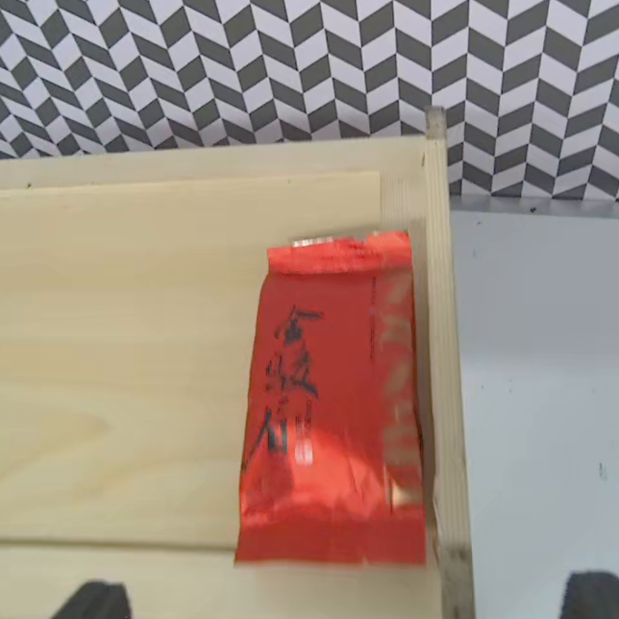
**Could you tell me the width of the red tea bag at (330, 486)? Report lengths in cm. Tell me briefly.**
Approximately 5.1 centimetres.

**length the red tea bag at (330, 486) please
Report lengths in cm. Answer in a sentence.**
I'd put the red tea bag at (330, 486) at 9.9 centimetres.

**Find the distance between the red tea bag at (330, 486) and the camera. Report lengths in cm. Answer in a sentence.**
It's 18.4 centimetres away.

